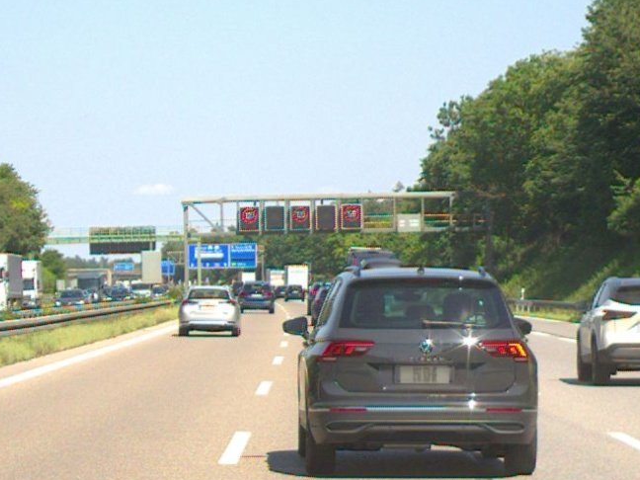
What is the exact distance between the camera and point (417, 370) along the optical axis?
79.9 feet

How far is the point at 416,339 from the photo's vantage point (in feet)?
79.6

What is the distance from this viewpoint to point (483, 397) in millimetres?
24286

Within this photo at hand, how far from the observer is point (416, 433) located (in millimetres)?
24178

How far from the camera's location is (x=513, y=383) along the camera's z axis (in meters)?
24.3

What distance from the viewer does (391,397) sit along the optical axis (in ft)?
79.5
